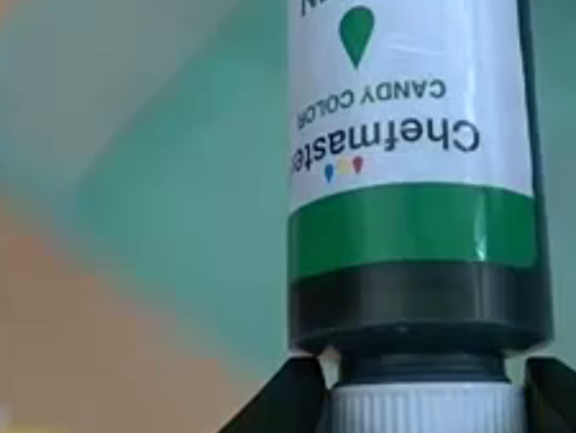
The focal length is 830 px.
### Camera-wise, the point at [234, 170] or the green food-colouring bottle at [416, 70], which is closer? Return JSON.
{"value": "green food-colouring bottle at [416, 70]"}

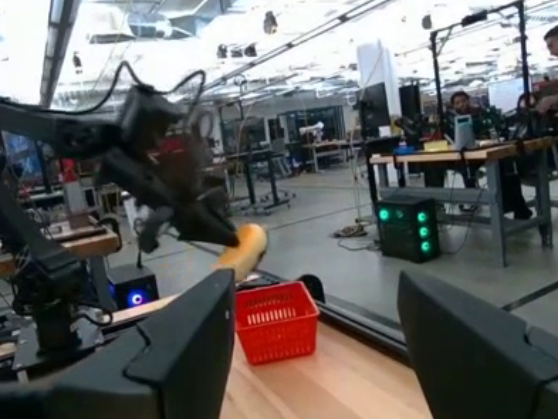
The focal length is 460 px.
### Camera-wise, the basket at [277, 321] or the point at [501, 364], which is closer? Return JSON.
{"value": "point at [501, 364]"}

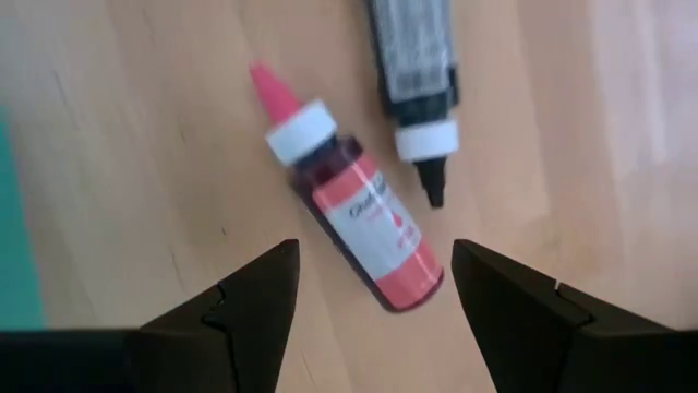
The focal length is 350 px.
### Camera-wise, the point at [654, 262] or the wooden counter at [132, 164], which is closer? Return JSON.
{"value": "wooden counter at [132, 164]"}

